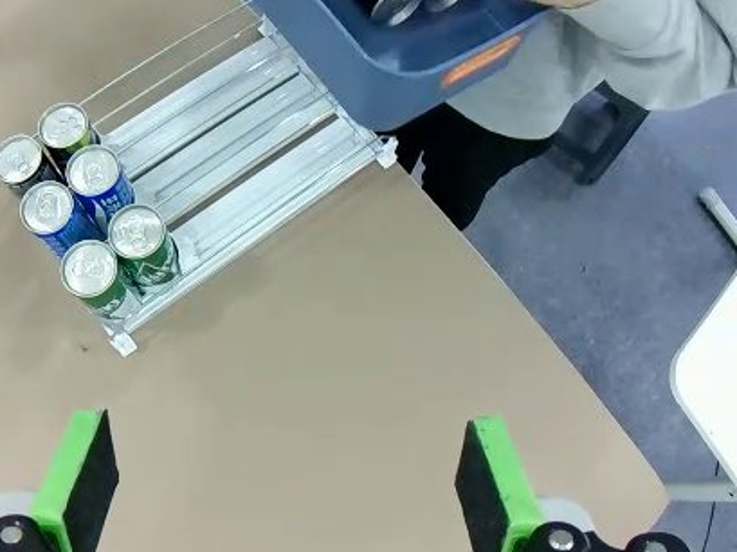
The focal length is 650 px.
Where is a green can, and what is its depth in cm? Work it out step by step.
Pixel: (143, 242)
Edge pixels: (119, 259), (168, 233)
Span in the image = sqrt((168 - 119)^2 + (259 - 233)^2) = 55 px
Actual span: about 5.0 cm
Distance from the camera = focal length * actual span / span in the image = 650 * 5.0 / 55 = 59.1 cm
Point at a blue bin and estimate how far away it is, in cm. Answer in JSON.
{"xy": [388, 74], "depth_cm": 46.2}
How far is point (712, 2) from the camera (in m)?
0.45
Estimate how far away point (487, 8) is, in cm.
57.3
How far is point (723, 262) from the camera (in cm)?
170.0
